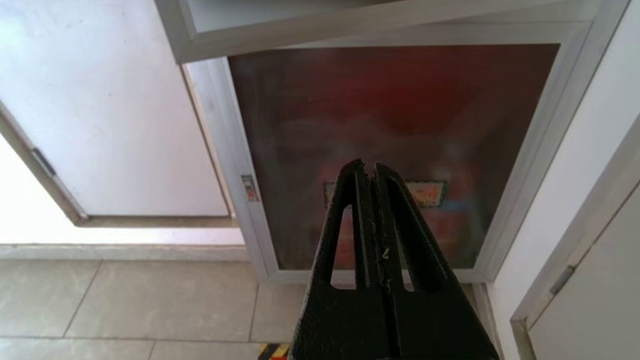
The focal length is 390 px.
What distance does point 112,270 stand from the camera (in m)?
1.43

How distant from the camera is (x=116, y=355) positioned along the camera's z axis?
1.21 m

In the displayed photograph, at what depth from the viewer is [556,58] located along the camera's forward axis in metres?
0.66

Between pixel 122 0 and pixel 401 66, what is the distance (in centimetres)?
61.7

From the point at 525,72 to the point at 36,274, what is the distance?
1.67m

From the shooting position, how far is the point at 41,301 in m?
1.36

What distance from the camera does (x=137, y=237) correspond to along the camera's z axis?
138.1 cm

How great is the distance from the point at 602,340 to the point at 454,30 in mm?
646

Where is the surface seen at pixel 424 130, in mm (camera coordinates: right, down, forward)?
(209, -98, 775)

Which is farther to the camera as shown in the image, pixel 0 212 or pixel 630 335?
pixel 0 212

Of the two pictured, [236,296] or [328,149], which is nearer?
[328,149]

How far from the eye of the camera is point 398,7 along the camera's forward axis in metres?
0.52

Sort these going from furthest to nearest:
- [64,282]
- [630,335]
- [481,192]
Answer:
[64,282] > [481,192] > [630,335]

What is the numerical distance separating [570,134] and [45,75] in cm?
121.3

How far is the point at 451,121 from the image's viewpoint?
758 mm

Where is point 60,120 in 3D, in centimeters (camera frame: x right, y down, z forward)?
(-70.5, -16.1, 109.1)

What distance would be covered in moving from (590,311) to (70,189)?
4.778 ft

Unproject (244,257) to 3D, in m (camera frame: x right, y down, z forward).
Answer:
(-0.267, 0.276, 1.409)

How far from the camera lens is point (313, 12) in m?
0.50

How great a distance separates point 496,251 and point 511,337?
24.0 centimetres

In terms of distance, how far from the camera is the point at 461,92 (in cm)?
71.2

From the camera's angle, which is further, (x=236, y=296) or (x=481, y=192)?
(x=236, y=296)

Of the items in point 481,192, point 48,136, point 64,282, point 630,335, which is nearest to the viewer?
point 630,335
